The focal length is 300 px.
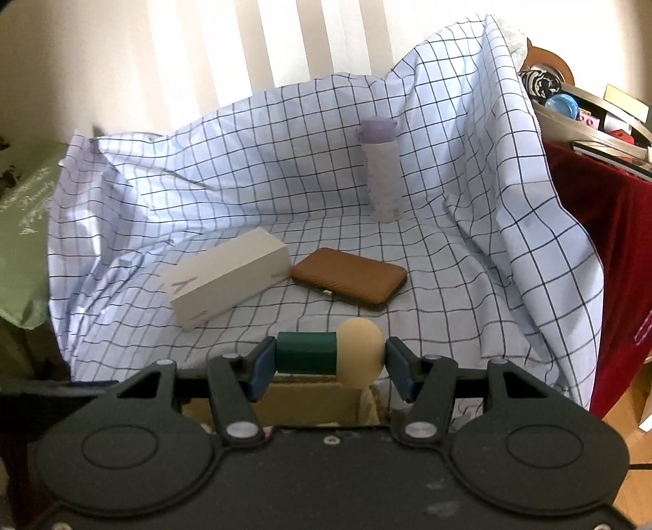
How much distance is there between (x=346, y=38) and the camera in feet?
1.618

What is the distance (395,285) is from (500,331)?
13.8 cm

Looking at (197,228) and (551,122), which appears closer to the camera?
(551,122)

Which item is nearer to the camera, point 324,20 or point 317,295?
point 317,295

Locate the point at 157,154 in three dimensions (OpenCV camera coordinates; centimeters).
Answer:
(-40.1, -26.1, 57.0)

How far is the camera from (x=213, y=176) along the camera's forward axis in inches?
22.52

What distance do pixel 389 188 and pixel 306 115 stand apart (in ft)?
0.705

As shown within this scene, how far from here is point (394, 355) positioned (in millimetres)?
112

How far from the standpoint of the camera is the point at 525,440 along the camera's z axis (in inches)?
1.81

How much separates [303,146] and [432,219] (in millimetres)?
279

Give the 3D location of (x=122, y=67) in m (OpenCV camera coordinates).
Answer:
(-0.506, -0.485, 0.472)

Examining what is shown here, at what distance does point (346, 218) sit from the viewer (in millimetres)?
565

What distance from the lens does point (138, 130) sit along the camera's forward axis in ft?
1.849

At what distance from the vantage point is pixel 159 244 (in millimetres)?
568

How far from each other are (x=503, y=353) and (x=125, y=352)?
0.479 metres

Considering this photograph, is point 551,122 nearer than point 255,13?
Yes

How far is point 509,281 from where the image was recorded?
330 mm
